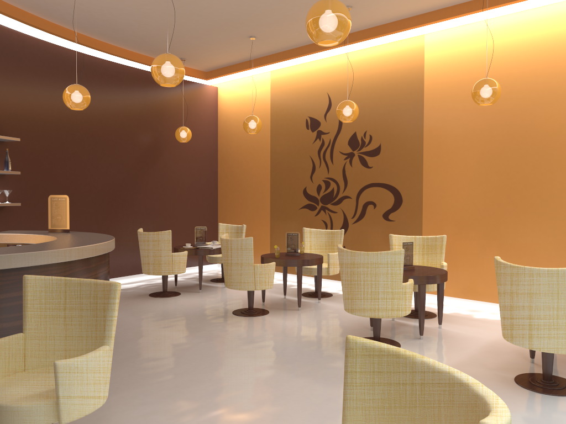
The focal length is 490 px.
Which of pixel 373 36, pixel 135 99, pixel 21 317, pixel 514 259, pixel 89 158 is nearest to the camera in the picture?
pixel 21 317

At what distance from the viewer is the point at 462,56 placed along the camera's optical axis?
674 cm

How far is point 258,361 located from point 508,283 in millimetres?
2236

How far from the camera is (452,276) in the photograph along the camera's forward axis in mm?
6892

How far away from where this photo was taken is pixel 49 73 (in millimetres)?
7306

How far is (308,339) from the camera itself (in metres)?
5.15

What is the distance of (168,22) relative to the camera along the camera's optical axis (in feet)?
23.1

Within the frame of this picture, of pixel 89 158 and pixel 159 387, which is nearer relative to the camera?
pixel 159 387

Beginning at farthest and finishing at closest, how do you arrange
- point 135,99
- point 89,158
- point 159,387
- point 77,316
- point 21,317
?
point 135,99
point 89,158
point 159,387
point 21,317
point 77,316

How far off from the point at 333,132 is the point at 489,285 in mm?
3456

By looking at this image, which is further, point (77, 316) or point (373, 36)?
point (373, 36)

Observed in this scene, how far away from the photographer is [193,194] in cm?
980

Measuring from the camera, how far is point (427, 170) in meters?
7.12

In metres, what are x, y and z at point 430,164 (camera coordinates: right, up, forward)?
(2.13, 0.68, 7.09)

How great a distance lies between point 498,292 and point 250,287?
2972 mm

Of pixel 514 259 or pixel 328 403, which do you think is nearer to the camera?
pixel 328 403

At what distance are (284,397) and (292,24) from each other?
17.5 ft

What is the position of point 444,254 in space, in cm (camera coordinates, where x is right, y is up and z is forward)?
(209, -55, 634)

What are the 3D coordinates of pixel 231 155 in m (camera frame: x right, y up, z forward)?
(-1.05, 1.15, 9.98)

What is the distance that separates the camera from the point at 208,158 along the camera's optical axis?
10.1 metres

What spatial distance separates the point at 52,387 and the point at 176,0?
5.12 meters

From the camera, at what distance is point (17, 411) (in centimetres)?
242

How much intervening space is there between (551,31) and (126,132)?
6.61m
